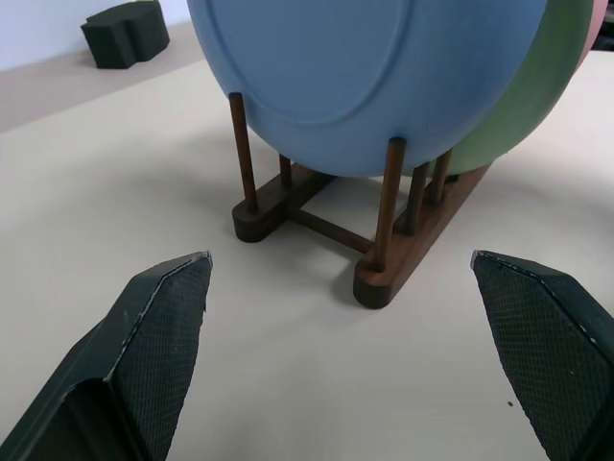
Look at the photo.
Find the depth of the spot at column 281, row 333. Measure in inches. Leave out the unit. 7.8
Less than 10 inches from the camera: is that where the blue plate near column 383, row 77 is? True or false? true
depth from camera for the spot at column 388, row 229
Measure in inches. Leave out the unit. 7.4
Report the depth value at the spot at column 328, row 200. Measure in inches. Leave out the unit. 11.3
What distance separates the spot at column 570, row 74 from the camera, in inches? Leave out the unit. 7.6
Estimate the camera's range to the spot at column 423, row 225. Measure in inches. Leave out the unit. 9.3
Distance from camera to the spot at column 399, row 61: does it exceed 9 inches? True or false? false
